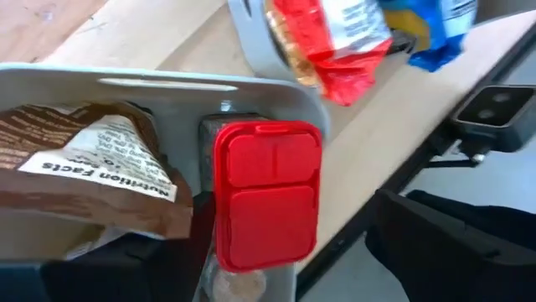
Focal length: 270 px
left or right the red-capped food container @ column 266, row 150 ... left
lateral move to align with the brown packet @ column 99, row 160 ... 64 millimetres left
